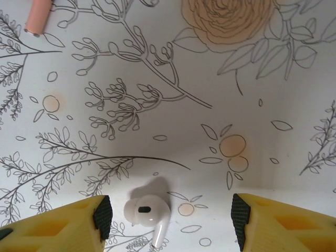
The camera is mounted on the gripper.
The lateral offset of the pinkish-red stub seen at (38, 15) from the gripper fingertips is 6.0 centimetres left.
The depth of the pinkish-red stub seen at (38, 15) is 9.1 centimetres.
Aligning the fingers with the pinkish-red stub seen at (38, 15), as seen in the wrist camera, takes a vertical move of 7.8 centimetres up.
